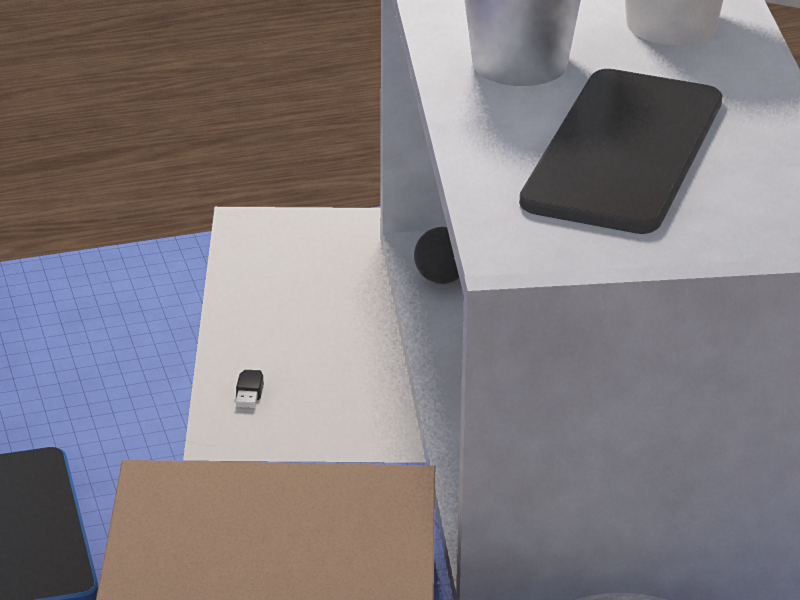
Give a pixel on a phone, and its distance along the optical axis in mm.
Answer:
(622, 151), 1385 mm

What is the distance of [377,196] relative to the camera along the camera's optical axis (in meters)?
3.453

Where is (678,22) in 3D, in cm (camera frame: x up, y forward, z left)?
(16.3, 149.6, -16.4)

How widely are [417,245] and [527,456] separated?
344 mm

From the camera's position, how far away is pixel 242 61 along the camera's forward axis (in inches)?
148.53

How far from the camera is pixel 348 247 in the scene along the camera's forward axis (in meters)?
1.737

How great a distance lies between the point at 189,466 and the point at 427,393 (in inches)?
8.02

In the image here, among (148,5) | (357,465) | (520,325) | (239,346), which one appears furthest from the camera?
(148,5)

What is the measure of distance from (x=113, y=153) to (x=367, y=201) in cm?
37.6

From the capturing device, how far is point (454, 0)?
1.553 meters

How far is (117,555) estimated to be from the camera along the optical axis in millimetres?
1357

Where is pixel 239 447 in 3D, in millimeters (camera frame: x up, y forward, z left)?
(-90, 1546, 97)

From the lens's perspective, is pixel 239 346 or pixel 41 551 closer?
pixel 41 551

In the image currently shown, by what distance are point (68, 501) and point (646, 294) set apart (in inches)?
15.39

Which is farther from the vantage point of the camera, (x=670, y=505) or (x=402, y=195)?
(x=402, y=195)

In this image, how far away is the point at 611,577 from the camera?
4.586 feet

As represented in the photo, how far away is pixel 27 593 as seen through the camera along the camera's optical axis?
4.654 ft

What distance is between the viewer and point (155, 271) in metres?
1.710
